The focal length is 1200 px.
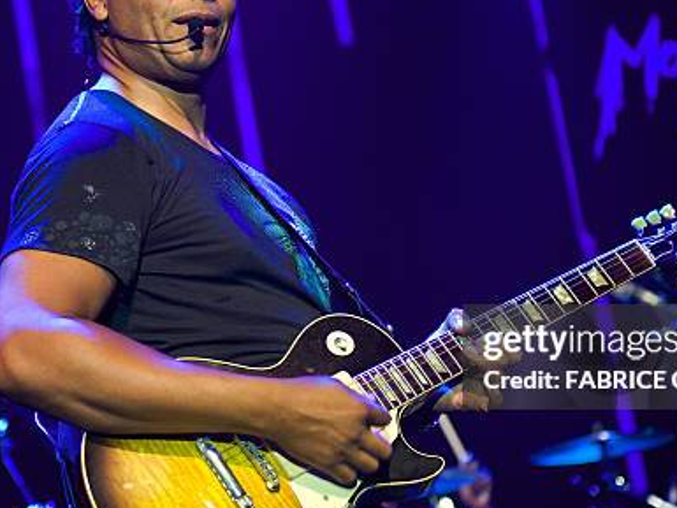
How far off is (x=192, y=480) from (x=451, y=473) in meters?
4.70

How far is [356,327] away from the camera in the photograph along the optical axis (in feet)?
9.05

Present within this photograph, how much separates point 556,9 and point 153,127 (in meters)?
5.64

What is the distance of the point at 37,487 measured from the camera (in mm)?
6910

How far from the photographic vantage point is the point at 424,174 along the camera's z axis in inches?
306

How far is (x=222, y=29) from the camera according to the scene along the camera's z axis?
10.1ft

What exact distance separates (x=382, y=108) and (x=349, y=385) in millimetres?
5268

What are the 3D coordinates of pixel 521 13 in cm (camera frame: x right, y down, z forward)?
(121, -160, 791)

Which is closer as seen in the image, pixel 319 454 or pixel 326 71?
pixel 319 454

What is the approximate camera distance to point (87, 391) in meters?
2.25

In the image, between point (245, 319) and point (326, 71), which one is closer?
point (245, 319)

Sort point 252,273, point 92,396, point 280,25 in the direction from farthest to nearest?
point 280,25, point 252,273, point 92,396

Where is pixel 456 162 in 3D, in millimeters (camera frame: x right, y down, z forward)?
(768, -596, 7817)

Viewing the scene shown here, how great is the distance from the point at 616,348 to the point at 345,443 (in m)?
5.34

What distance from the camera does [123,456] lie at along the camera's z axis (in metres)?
2.31

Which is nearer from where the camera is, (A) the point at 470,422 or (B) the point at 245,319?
(B) the point at 245,319

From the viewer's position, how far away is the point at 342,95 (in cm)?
768

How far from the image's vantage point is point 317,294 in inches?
114

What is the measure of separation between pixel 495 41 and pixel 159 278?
224 inches

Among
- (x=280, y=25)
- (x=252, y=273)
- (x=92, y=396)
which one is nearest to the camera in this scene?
(x=92, y=396)

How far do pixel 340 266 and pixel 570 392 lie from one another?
5.41 feet

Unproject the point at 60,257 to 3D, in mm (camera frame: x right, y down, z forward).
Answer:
(-543, 7, 2363)

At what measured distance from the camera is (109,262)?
241 centimetres
